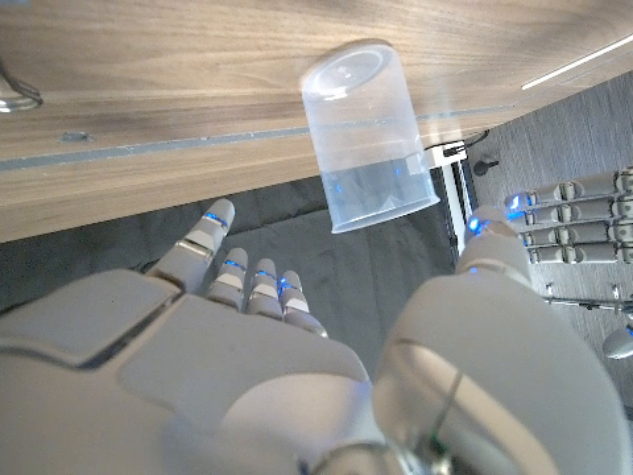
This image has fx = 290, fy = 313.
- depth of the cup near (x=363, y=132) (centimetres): 17.7
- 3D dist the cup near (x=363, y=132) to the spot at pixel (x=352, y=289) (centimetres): 60.5
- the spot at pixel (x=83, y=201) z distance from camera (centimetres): 30.3
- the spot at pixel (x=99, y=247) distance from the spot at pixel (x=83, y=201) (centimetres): 21.3
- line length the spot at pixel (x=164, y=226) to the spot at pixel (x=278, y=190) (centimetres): 23.3
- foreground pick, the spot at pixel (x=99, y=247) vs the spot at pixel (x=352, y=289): spot at pixel (x=99, y=247)
